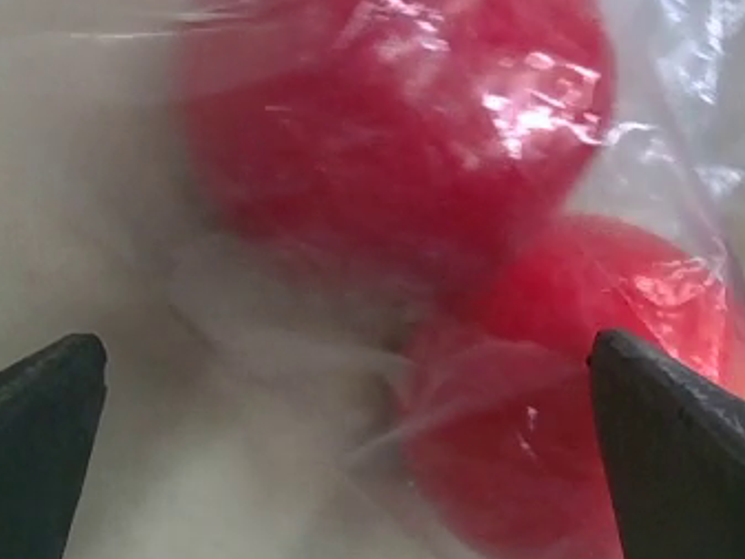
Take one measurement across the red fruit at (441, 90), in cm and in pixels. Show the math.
Physical size ≈ 7.5 cm
Endpoints: (186, 36), (607, 126)
Apparent size = √((607 - 186)² + (126 - 36)²) = 431 px
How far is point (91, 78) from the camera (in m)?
0.16
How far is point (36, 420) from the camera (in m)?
0.12
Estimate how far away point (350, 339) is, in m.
0.20
